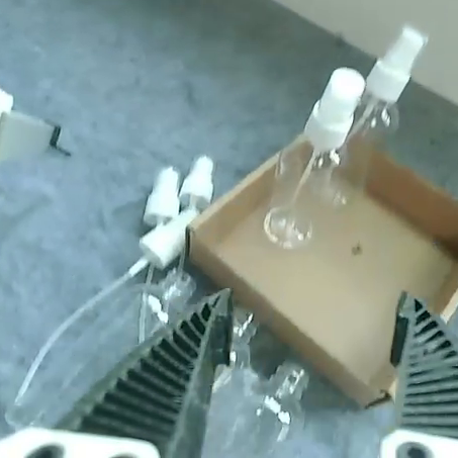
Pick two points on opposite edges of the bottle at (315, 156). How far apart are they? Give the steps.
Real size ≈ 3.3 cm
Endpoints: (289, 146), (338, 166)
Size in the image = √((338 − 289)² + (166 − 146)²) = 53 px
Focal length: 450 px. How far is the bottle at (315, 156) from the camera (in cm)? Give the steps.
Distance from the camera = focal length × real size / size in the image = 450 × 3.3 / 53 = 28.0 cm
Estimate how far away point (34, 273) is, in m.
0.281
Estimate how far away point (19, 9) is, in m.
0.426
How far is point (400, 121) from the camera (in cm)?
42.7
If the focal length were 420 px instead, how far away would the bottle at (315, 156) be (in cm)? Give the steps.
Distance from the camera = focal length × real size / size in the image = 420 × 3.3 / 53 = 26.2 cm
